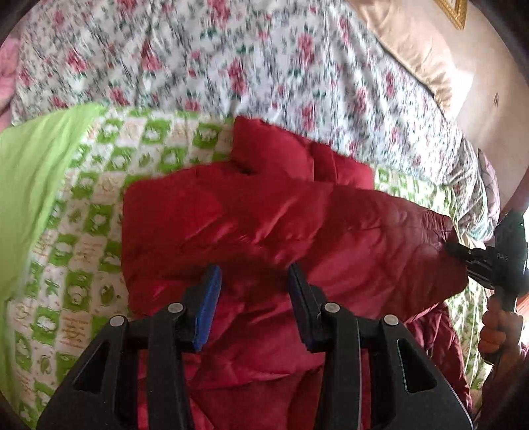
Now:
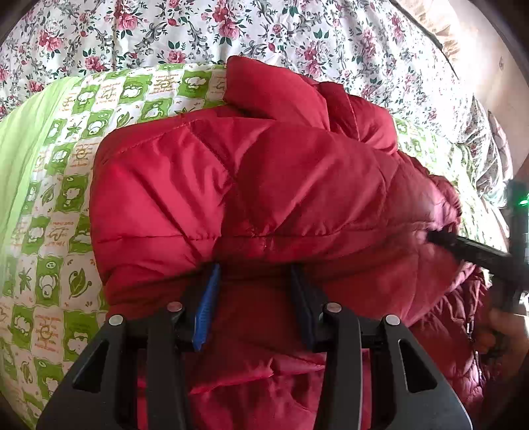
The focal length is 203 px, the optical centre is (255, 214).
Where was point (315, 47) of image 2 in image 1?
[312, 106]
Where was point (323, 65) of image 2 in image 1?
[317, 122]
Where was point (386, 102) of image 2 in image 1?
[372, 153]
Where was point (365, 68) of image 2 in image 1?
[355, 124]
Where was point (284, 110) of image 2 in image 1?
[277, 172]
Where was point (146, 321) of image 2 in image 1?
on the gripper
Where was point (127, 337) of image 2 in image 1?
on the gripper
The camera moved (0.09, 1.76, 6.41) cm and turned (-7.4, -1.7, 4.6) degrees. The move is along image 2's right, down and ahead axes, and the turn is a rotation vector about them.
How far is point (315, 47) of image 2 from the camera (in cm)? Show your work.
Same point in image 1: (312, 106)
Lens distortion: too large to triangulate
Depth by eye ≈ 21.9 cm
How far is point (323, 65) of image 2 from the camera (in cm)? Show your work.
Same point in image 1: (317, 122)
Lens distortion: too large to triangulate
Depth by eye ≈ 24.9 cm
